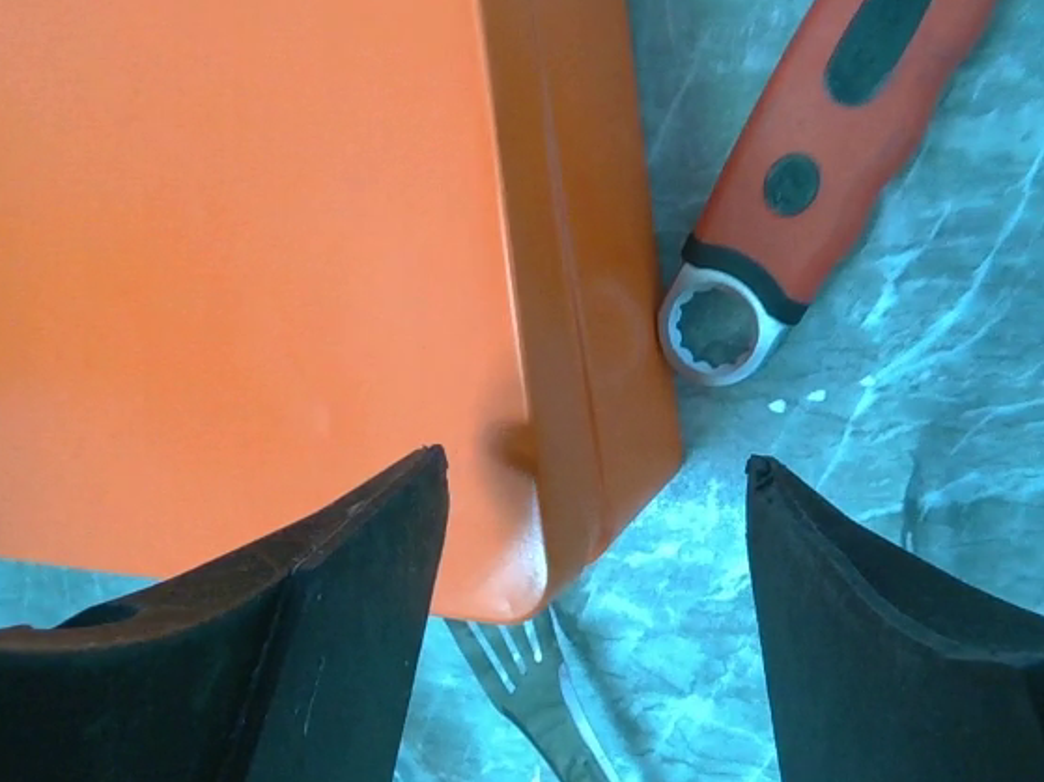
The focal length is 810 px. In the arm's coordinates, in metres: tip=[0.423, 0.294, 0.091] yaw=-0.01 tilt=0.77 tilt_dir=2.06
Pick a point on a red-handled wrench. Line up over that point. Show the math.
Red-handled wrench: at (895, 21)
Spot straight below the gripper: (711, 389)
Offset right in the picture ≈ 0.041 m
Offset up in the picture ≈ 0.084 m
Picture right, in the arm's axes = (cos(yaw), sin(yaw)) = (cos(-0.01), sin(-0.01)) = (1.000, -0.010)
Picture up, in the arm's axes = (-sin(yaw), cos(yaw)) = (0.010, 1.000)
Move = offset right * picture right + offset up * picture up = 0.041 * (1.000, -0.010) + 0.084 * (0.010, 1.000) = (0.042, 0.084) m
Goal = tip + move = (0.423, 0.294) + (0.042, 0.084) = (0.465, 0.378) m
Distance to move = sqrt(0.042^2 + 0.084^2) = 0.094 m
Lined up before the move (within 0.02 m)? 0.094 >= 0.02, so no
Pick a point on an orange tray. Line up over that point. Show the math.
Orange tray: at (236, 204)
Spot straight below the gripper: (711, 389)
Offset right in the picture ≈ -0.087 m
Offset up in the picture ≈ 0.047 m
Picture right, in the arm's axes = (cos(yaw), sin(yaw)) = (cos(-0.01), sin(-0.01)) = (1.000, -0.010)
Picture up, in the arm's axes = (-sin(yaw), cos(yaw)) = (0.010, 1.000)
Move = offset right * picture right + offset up * picture up = -0.087 * (1.000, -0.010) + 0.047 * (0.010, 1.000) = (-0.087, 0.048) m
Goal = tip + move = (0.423, 0.294) + (-0.087, 0.048) = (0.336, 0.342) m
Distance to move = sqrt((-0.087)^2 + 0.048^2) = 0.099 m
Lined up before the move (within 0.02 m)? 0.099 >= 0.02, so no
